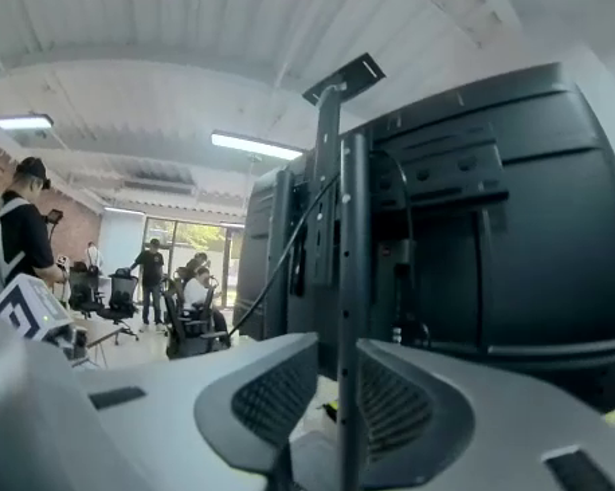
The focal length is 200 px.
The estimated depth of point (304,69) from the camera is 1423 mm.
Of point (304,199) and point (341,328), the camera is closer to point (341,328).
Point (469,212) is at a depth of 282 mm.
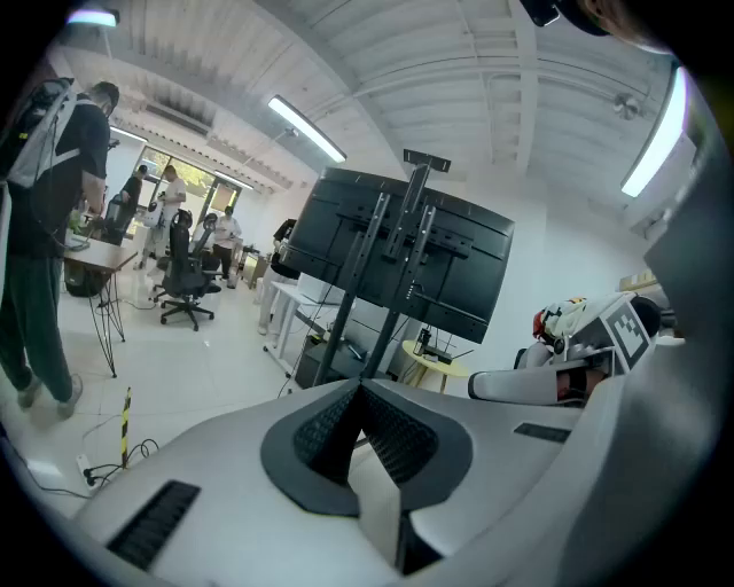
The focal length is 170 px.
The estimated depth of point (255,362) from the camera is 1445 mm.
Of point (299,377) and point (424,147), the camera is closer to point (299,377).
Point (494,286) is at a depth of 760 mm.
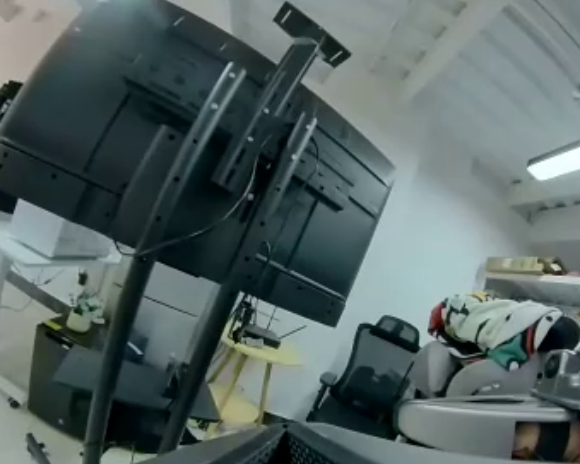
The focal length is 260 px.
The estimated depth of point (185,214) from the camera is 629 mm.
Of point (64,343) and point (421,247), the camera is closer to point (64,343).
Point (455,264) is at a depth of 2131 mm.
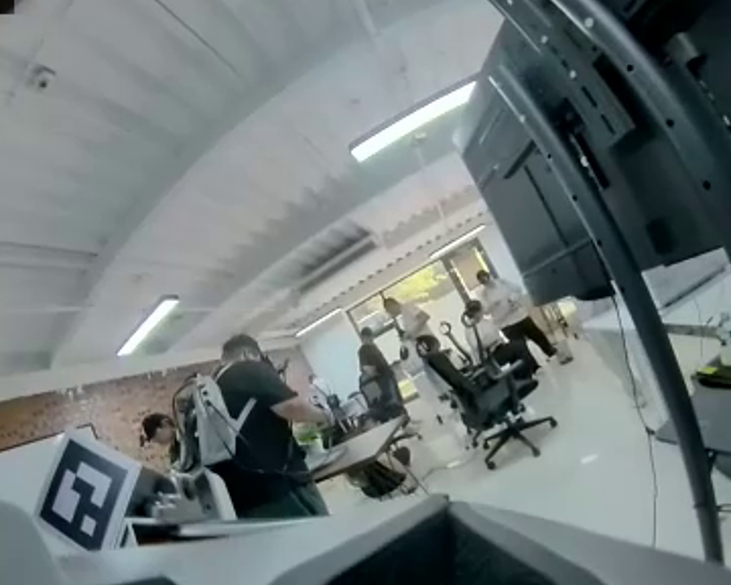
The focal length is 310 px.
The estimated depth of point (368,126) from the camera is 2612 mm.
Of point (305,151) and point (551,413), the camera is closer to point (551,413).
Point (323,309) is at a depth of 4595 mm.
